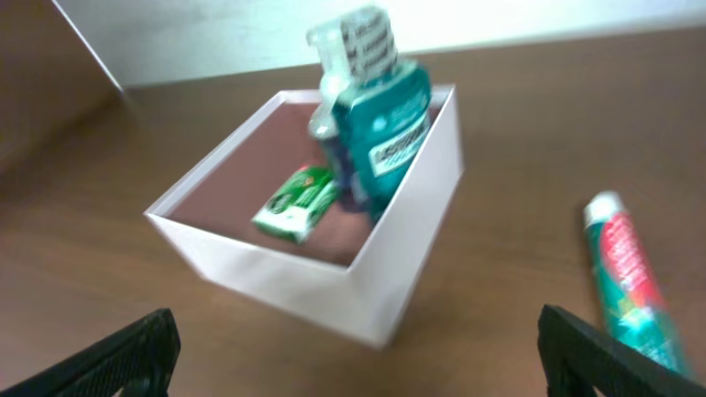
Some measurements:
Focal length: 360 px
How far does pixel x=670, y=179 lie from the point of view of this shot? roughly 28.2 cm
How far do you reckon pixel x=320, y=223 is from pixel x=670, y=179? roughly 29.5 cm
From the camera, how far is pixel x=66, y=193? roughly 56.9 cm
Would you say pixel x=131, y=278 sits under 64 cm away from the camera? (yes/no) yes
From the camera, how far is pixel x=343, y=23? roughly 22.1 cm
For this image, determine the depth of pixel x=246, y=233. roughly 37.1 cm
